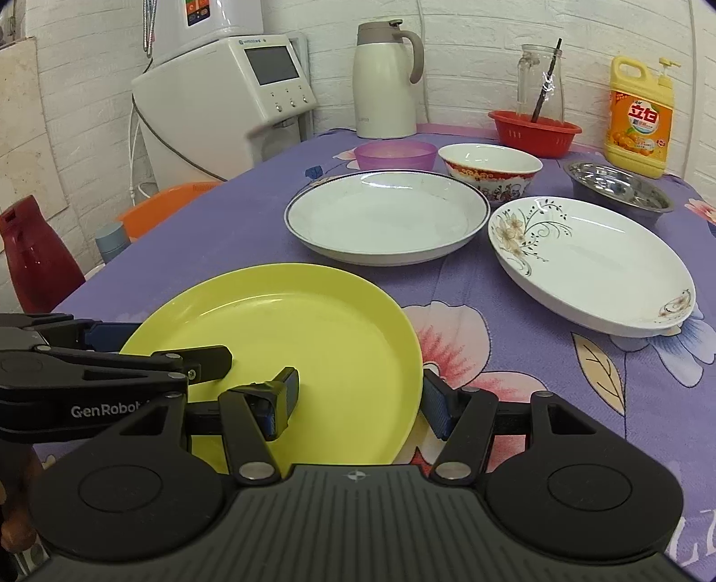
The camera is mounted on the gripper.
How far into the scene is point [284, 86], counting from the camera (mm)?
636 mm
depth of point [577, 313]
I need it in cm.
15.6 cm
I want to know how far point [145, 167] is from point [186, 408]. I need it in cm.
102.4 cm
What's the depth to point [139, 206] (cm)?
67.3 cm
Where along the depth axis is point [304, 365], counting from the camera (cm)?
15.8 cm
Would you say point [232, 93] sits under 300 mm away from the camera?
No
